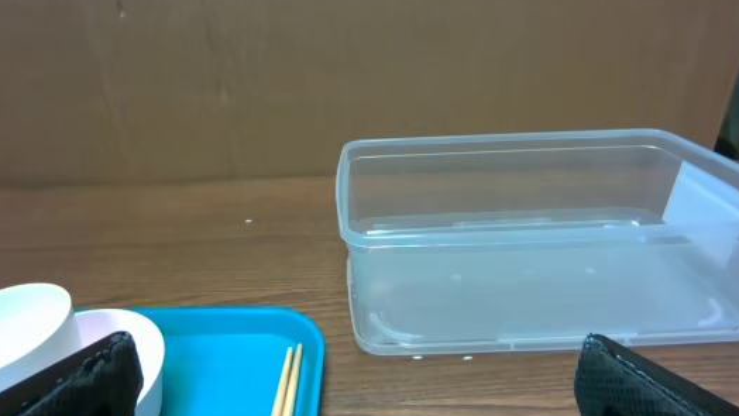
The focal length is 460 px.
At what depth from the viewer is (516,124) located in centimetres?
61.5

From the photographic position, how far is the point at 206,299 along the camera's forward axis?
403 millimetres

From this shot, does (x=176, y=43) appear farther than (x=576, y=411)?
Yes

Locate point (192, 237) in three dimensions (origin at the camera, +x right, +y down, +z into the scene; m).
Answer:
(-0.195, 0.032, 0.498)

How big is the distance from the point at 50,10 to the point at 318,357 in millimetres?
519

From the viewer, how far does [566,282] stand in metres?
0.31

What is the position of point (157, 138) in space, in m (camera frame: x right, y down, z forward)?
(-0.285, -0.093, 0.602)

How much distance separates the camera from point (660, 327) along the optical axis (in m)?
0.34

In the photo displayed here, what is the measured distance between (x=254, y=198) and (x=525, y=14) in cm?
40.1

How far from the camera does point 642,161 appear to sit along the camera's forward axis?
0.45 metres

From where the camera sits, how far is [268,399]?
30.6 centimetres

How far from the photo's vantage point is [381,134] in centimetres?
61.4

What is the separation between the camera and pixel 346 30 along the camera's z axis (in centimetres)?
54.4

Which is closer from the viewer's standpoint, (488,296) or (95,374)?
(95,374)

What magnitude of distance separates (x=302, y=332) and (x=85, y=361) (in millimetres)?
279

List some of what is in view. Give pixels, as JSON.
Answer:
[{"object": "clear tub", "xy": [557, 243]}]

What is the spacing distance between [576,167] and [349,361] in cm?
29.3

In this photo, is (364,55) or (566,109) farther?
(566,109)
